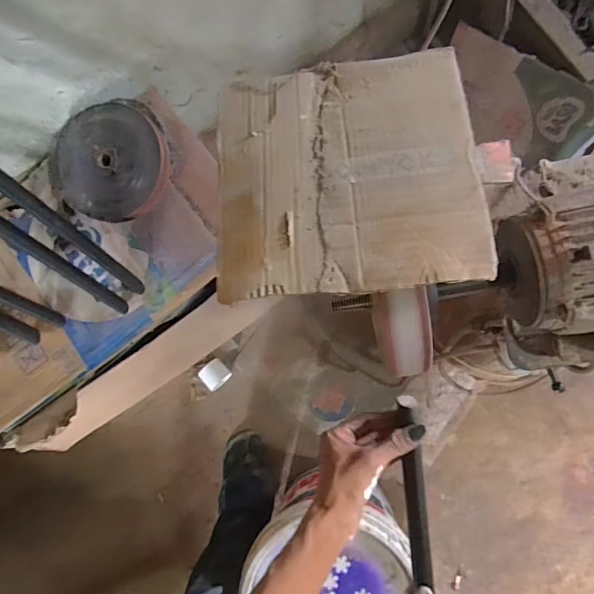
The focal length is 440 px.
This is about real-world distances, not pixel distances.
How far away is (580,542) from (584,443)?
227 millimetres

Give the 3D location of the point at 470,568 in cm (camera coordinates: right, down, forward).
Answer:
(40.6, 63.3, 102.1)

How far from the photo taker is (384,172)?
1.164 feet

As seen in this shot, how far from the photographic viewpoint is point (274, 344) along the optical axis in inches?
44.27

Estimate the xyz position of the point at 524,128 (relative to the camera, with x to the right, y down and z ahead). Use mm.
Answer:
(558, -414, 1074)

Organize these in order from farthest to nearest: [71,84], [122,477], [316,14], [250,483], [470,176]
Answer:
[122,477] > [250,483] > [316,14] > [71,84] > [470,176]

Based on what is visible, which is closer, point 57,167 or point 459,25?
point 57,167

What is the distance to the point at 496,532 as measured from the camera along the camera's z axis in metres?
1.02

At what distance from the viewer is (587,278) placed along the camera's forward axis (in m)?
0.36

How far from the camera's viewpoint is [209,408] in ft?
3.64

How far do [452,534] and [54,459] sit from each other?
1086 millimetres

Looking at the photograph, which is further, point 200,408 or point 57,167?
point 200,408

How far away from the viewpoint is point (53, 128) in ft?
2.65

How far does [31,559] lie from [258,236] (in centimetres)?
143.3

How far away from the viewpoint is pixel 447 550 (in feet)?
3.40

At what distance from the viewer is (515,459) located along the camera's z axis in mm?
1031

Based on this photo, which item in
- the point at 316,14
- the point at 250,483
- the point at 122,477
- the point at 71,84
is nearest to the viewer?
the point at 71,84

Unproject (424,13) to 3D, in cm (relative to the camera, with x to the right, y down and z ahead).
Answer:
(31.7, -70.2, 108.6)

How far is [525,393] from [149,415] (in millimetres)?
958

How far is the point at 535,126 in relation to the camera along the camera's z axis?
3.470 feet

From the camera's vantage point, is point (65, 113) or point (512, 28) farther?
point (512, 28)

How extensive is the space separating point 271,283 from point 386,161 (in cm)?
13.7

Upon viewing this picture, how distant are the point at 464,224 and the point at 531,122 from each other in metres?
0.92
